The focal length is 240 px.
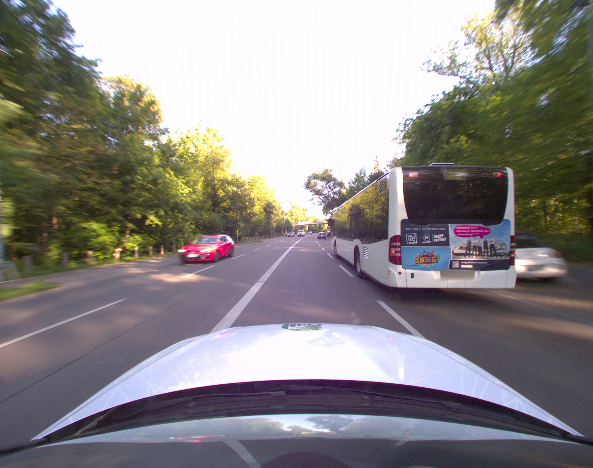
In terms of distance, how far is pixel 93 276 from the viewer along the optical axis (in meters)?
9.65

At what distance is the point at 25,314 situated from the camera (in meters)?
5.01

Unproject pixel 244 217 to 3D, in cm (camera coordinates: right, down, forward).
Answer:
(-794, -246, 3732)

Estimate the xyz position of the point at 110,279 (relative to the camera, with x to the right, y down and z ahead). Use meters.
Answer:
(-6.63, 1.59, 8.81)

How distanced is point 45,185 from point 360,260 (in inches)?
398

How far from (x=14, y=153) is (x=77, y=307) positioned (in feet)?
15.3

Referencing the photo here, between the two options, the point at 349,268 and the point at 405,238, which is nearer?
the point at 405,238

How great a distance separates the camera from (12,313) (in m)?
5.06

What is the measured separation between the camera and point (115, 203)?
51.8ft

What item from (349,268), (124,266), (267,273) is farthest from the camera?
(124,266)

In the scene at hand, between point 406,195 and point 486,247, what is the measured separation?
64.2 inches

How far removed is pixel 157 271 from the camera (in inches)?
406

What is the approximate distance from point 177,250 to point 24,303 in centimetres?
1757

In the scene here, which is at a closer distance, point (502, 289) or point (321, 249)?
point (502, 289)

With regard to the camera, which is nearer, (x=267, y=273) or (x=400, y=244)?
(x=400, y=244)

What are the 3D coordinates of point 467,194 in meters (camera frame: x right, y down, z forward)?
(2.97, -0.68, 4.21)

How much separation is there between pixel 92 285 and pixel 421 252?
373 inches

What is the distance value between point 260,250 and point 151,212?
27.9 feet

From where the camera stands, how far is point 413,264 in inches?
168

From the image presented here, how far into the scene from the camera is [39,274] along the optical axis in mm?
10985

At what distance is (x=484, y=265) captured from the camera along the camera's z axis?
4.23 meters

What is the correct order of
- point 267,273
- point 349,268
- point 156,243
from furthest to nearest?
point 156,243 → point 349,268 → point 267,273

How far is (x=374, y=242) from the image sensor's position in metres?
6.04
